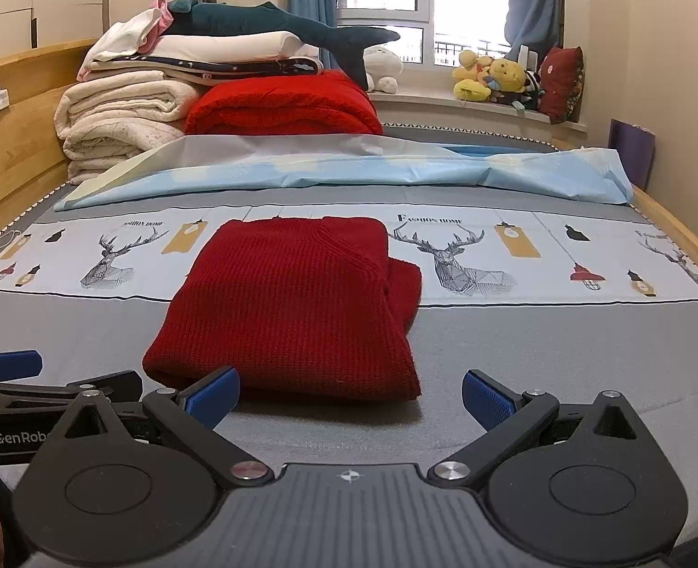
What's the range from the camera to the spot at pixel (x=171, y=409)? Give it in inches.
Roughly 3.0in.
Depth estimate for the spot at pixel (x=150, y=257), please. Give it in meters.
The depth is 0.545m.
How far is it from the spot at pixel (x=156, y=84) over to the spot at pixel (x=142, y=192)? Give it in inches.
~15.2in
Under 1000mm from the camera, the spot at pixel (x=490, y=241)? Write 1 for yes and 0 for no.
1
